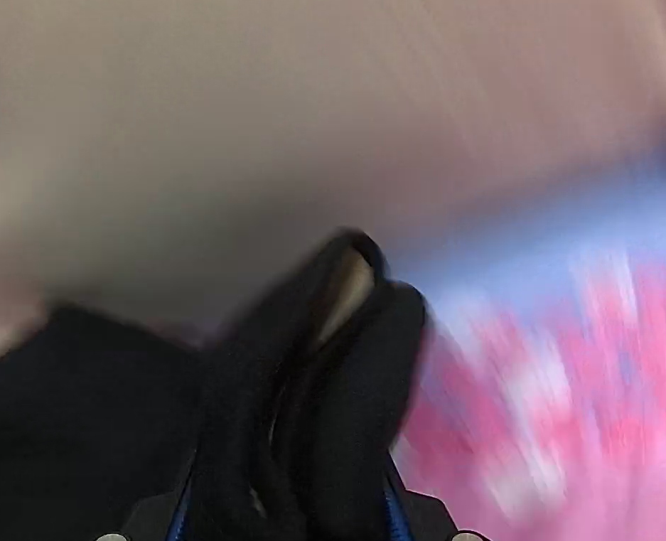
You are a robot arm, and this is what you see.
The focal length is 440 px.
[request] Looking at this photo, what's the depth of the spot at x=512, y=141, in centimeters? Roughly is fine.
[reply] 21 centimeters
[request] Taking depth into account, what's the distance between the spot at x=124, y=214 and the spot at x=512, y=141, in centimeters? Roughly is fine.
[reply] 21 centimeters
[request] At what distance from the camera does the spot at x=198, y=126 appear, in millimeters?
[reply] 197 millimeters
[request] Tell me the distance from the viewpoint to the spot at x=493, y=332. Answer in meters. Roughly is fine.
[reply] 0.27 meters
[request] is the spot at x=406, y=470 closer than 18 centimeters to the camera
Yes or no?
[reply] no
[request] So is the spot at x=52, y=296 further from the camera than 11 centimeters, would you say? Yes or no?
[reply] yes
